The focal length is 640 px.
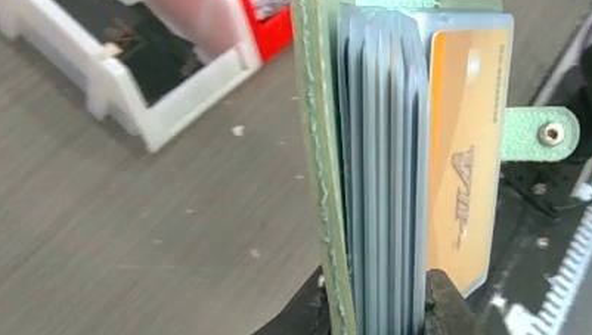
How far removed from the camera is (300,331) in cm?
10.0

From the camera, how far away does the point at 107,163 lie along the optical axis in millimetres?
495

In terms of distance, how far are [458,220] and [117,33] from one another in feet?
1.293

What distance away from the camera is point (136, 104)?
458 mm

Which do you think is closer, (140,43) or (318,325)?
(318,325)

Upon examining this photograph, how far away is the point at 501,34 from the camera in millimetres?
189

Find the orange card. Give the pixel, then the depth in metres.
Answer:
(468, 157), 0.185 metres

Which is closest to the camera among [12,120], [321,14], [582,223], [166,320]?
[321,14]

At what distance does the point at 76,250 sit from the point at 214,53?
191 millimetres

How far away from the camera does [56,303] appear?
443mm

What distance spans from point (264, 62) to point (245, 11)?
0.077m

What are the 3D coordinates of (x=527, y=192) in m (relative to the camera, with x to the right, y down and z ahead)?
(0.224, 0.024, 0.592)

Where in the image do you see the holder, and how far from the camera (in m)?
[319, 136], 0.093 m

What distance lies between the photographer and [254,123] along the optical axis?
548mm

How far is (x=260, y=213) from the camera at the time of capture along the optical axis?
20.19 inches

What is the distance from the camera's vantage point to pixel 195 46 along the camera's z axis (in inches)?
21.59

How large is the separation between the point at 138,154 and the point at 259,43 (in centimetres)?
13.0

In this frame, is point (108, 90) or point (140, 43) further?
point (140, 43)

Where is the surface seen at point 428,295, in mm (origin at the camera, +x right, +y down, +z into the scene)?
(25, 24, 116)
